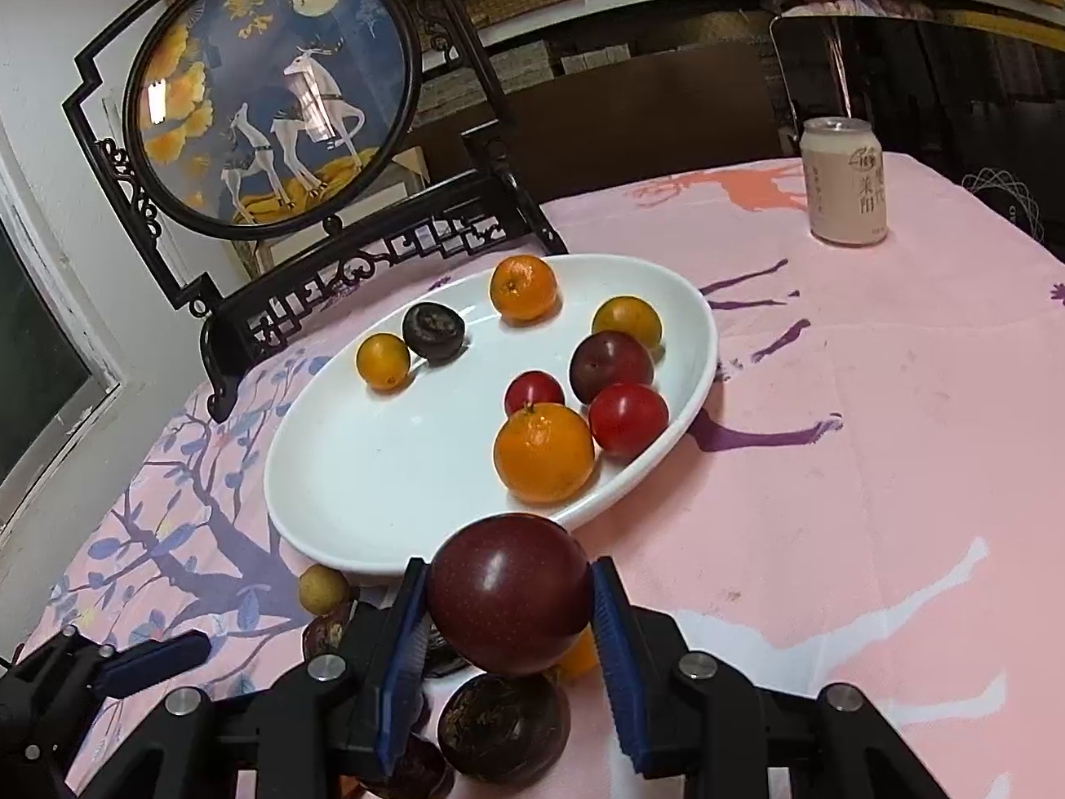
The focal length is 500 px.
breadth of the dark red plum (cm):
3.7
distance from camera to the white plate (cm):
26.4
d(the pink tablecloth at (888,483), the brown round fruit at (503,728)) (cm):
16.5
